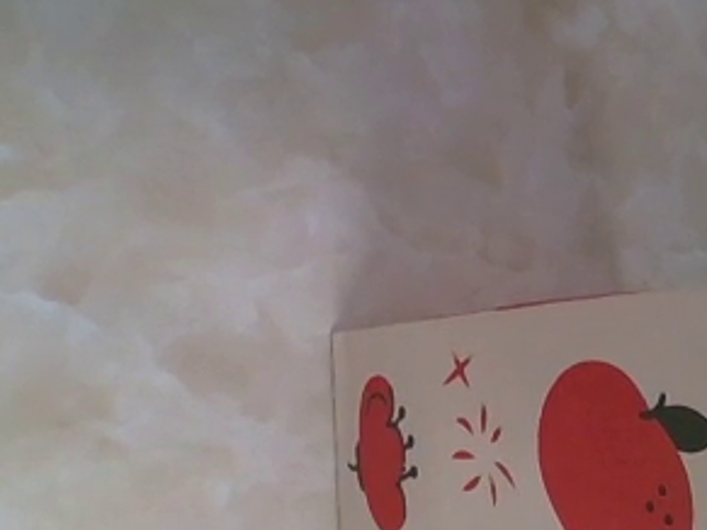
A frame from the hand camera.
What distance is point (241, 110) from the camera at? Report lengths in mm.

265 mm.

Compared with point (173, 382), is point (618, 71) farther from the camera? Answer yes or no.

Yes.

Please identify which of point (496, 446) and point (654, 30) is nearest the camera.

Point (496, 446).

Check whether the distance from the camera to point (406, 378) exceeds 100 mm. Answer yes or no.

Yes.

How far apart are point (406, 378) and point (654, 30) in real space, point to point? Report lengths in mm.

185 mm.

